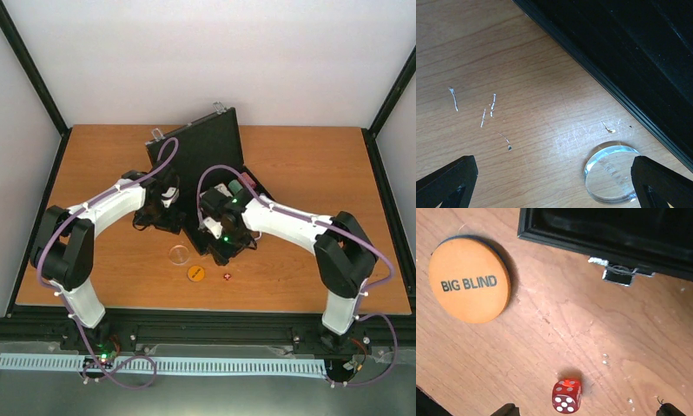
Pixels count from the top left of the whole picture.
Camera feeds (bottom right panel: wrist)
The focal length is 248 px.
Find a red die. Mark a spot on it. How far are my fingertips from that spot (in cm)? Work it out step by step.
Where the fingertips would meet: at (587, 415), depth ≈ 9.5 cm
Red die: at (566, 395), depth ≈ 14.7 cm
Ahead = object depth − fingertip depth = 14.7 − 9.5 = 5.2 cm
Right of the fingertips ≈ -1.2 cm
Down from the fingertips ≈ 0.6 cm
Distance = √(ahead² + right² + down²) = √(5.2² + (-1.2)² + 0.6²) = 5.4 cm
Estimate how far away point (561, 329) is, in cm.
14.8
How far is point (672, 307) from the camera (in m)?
0.134
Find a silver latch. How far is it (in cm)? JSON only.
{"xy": [619, 273], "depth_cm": 10.1}
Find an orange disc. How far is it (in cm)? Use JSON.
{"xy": [469, 280], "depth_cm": 13.7}
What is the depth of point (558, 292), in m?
0.140
